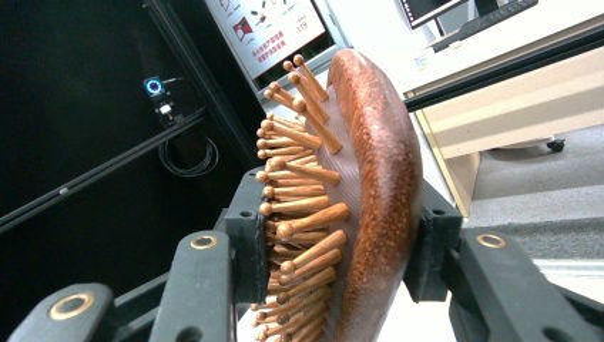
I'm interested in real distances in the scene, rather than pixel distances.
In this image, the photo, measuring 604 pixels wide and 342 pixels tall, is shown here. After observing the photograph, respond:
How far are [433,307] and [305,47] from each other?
121.8 centimetres

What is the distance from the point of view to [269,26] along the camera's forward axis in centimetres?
138.9

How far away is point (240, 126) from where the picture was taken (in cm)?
148.4

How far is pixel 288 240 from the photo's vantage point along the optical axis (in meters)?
0.081

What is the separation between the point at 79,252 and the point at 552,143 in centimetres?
210.1

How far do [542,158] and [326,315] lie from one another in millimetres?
1856

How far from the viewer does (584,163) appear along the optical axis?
134.9cm

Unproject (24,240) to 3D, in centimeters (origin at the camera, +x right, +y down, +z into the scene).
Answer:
(-88.7, 22.3, 98.8)

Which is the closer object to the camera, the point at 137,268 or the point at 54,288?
the point at 54,288

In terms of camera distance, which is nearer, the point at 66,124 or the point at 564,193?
the point at 66,124

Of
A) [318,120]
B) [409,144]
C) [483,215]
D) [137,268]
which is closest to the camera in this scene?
[409,144]

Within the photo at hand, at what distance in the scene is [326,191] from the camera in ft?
0.290

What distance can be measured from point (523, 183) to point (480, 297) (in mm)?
1704

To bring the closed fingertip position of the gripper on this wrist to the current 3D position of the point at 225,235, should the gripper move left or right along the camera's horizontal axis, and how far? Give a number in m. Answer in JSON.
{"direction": "left", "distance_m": 0.027}

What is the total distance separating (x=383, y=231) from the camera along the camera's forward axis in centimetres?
6.7

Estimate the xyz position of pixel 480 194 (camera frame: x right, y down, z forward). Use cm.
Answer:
(89.1, 11.8, 152.7)

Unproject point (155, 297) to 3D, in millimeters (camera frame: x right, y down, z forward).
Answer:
(-32, 28, 68)

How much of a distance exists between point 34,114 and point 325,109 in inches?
52.46

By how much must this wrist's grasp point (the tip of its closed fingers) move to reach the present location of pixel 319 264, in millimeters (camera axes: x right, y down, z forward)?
(-4, 17, -34)

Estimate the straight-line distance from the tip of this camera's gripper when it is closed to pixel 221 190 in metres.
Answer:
1.455

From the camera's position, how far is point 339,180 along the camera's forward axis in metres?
0.084

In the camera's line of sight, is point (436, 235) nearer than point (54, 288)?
Yes

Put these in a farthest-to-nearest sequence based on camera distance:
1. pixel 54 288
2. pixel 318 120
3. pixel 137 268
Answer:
pixel 137 268
pixel 54 288
pixel 318 120

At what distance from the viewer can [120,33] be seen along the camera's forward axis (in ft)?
4.111

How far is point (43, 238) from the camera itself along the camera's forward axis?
1.020 metres

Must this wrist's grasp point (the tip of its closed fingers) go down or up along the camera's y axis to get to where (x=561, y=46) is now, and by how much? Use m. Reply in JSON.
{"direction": "up", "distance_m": 0.298}

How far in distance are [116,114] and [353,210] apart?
4.538 ft
